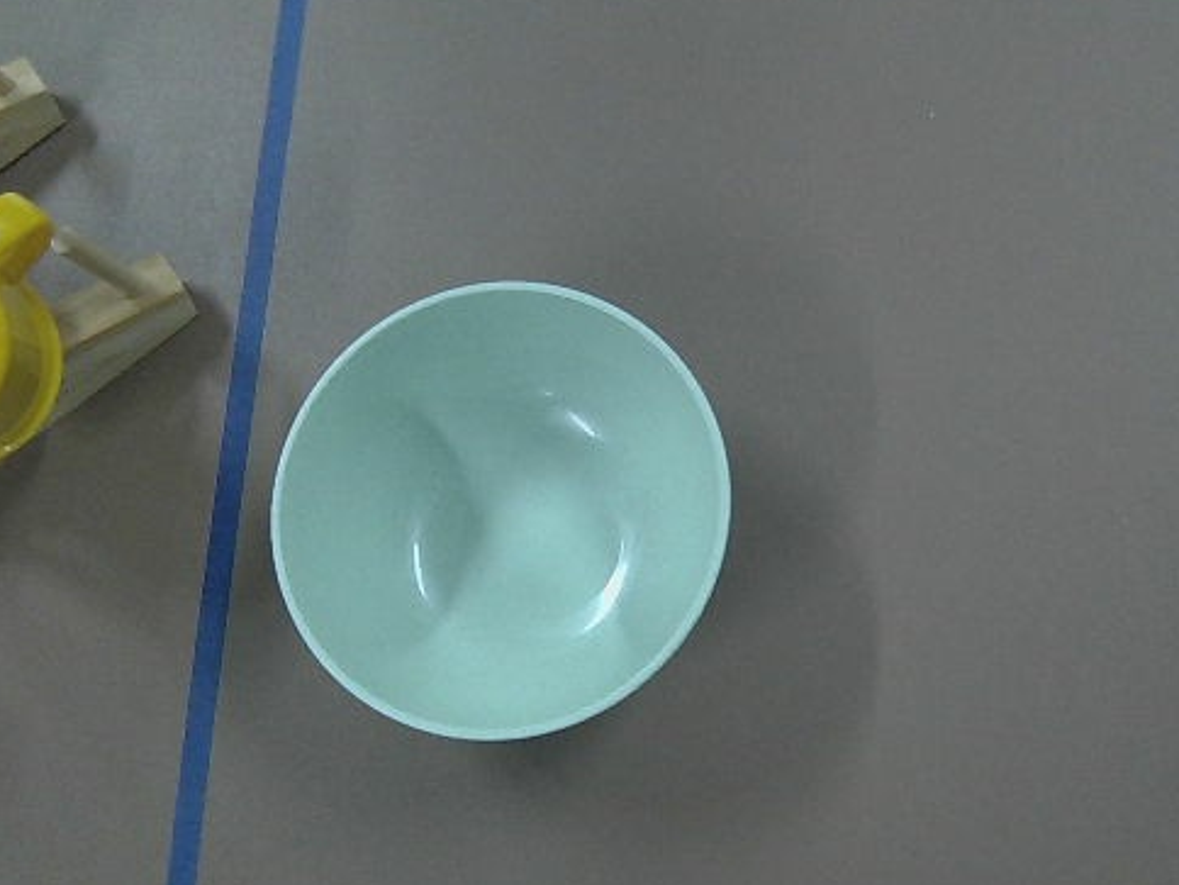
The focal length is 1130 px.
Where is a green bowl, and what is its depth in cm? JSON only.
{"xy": [500, 501], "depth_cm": 37.5}
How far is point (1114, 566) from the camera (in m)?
0.357
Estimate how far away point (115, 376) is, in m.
0.404
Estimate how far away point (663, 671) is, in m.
0.367
